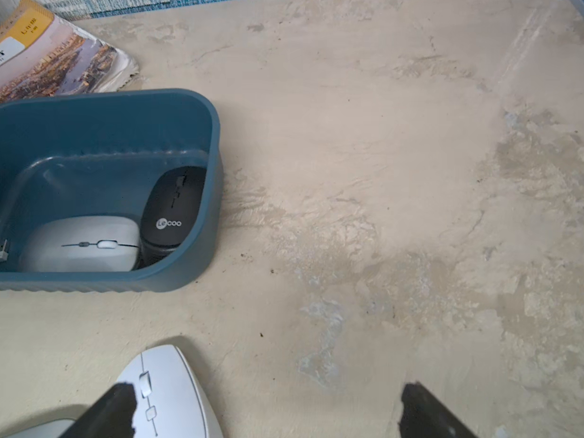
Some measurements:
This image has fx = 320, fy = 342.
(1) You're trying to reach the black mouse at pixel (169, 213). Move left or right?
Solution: left
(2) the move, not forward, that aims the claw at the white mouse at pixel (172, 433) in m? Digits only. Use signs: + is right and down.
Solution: -0.059, 0.106
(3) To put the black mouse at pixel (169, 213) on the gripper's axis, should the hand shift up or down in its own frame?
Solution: down
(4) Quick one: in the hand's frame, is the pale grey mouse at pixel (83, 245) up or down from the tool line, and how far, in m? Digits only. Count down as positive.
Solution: 0.045
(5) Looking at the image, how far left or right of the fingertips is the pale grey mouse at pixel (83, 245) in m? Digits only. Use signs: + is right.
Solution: -0.154
